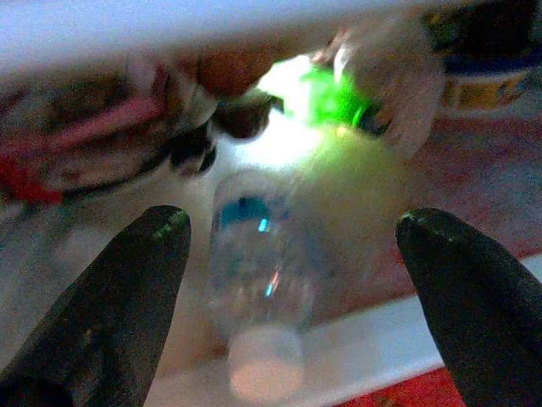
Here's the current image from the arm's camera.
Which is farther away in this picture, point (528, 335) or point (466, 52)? point (466, 52)
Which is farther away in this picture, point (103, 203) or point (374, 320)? point (103, 203)
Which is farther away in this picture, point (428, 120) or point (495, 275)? point (428, 120)
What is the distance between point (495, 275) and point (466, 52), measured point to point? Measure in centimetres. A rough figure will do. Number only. 37
